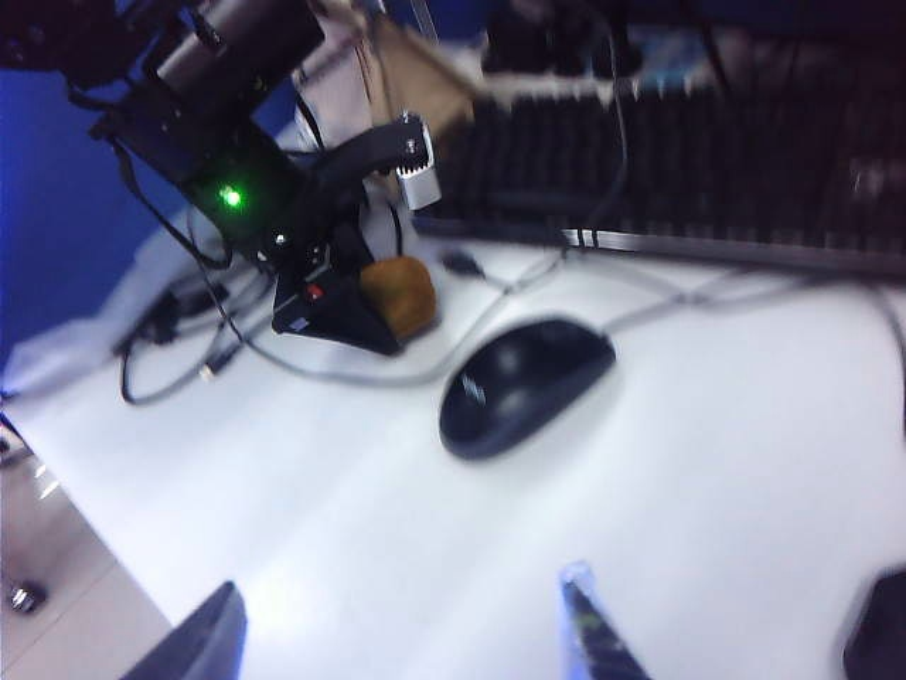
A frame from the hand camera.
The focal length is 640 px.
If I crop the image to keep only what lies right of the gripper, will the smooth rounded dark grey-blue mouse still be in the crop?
Yes.
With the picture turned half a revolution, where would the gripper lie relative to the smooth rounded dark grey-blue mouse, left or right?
Right.
